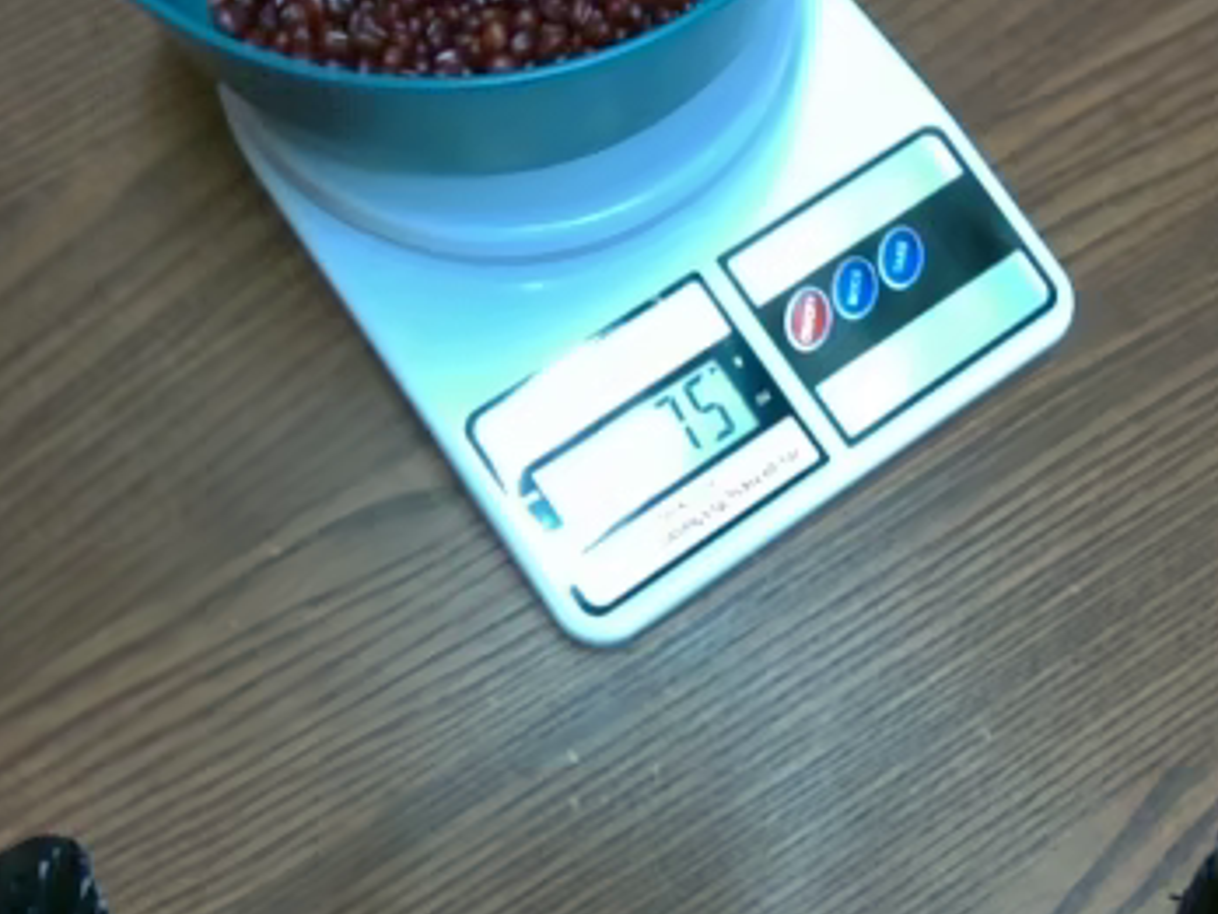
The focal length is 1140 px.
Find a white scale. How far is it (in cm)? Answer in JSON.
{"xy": [680, 320], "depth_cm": 27.1}
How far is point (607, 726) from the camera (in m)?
0.27
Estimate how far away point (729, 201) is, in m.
0.28
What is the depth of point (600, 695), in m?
0.27
